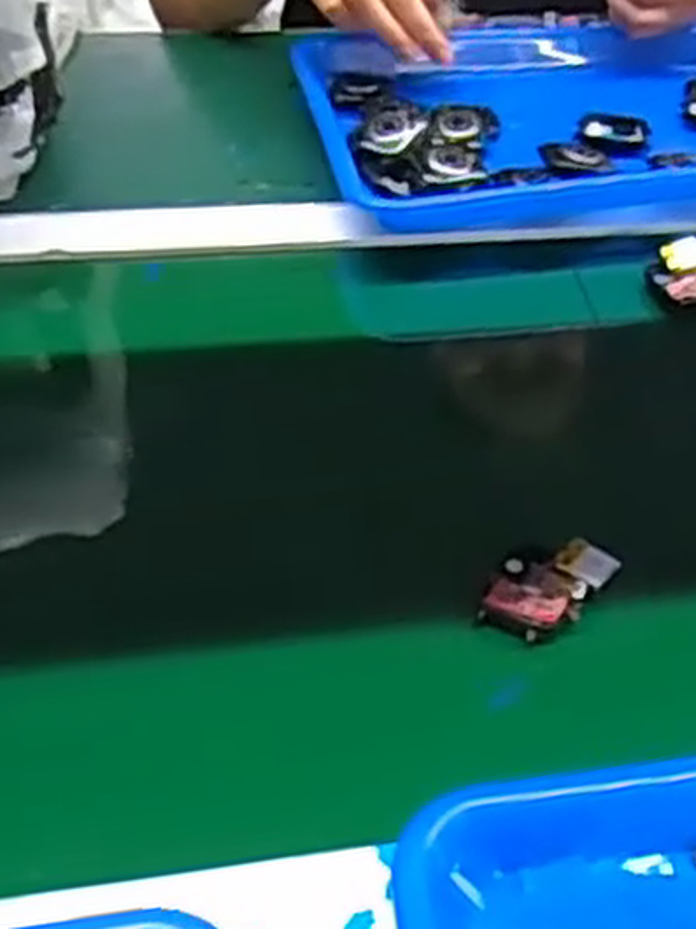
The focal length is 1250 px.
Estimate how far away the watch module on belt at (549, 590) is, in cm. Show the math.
Endpoints: (584, 538), (505, 630)
Physical span ≈ 4.9 cm
Span in the image = √((584 − 505)² + (630 − 538)²) = 121 px
Distance = focal length × physical span / span in the image = 1250 × 4.9 / 121 = 50.6 cm
